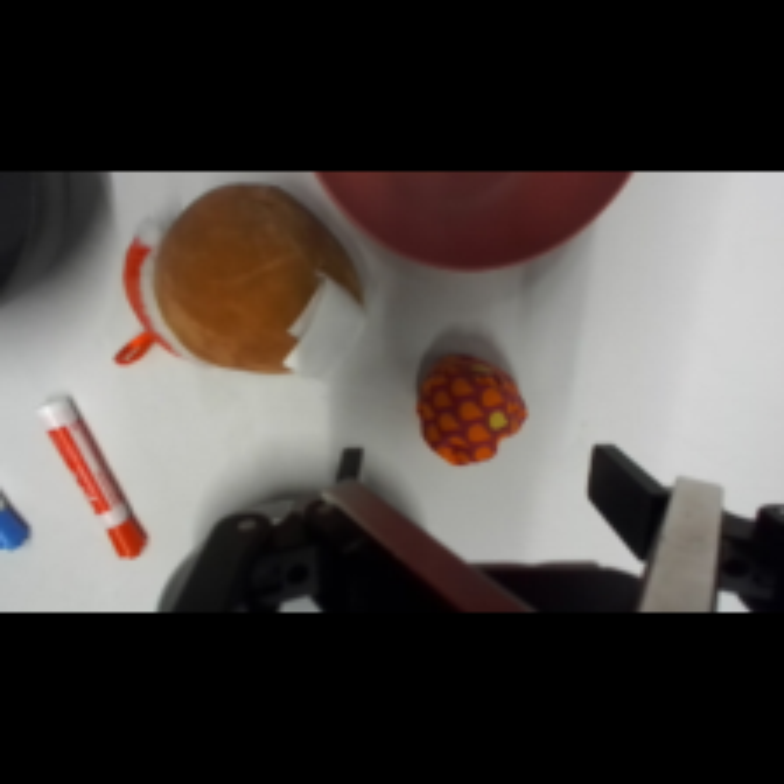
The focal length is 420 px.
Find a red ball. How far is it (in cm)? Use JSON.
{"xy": [470, 407], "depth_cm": 23.0}
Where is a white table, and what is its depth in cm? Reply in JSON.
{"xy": [684, 334], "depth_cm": 27.8}
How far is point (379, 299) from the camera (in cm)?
26.6
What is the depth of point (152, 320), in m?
0.213
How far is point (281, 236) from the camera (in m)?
0.187
